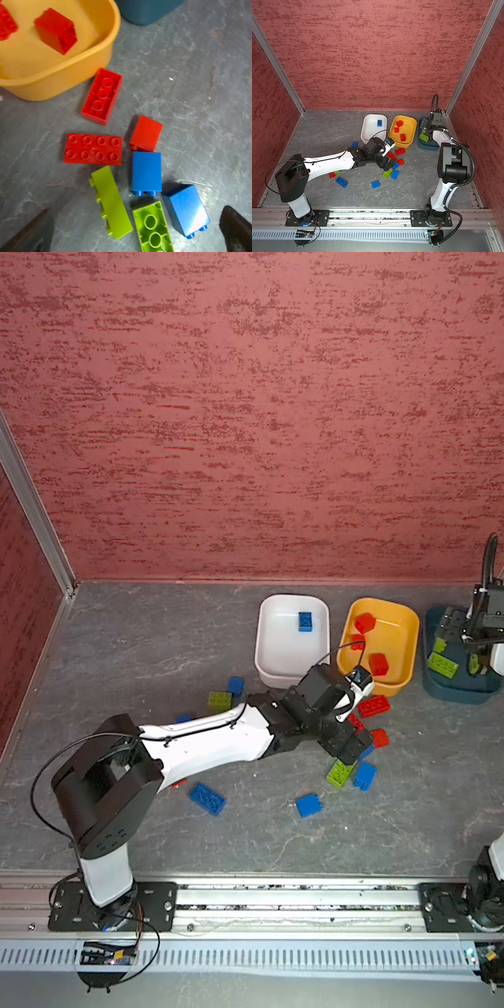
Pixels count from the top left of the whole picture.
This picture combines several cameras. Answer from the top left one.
What is the two-direction offset between the gripper axis and the yellow tub seen at (115, 18)? 2.3 cm to the left, 9.9 cm up.
How far would my fingertips travel in a straight line to get to the loose bricks seen at (146, 171)? 8.9 cm.
Along the gripper's pointing direction, how far is the fingertip plane from the yellow tub seen at (115, 18)? 16.2 cm.
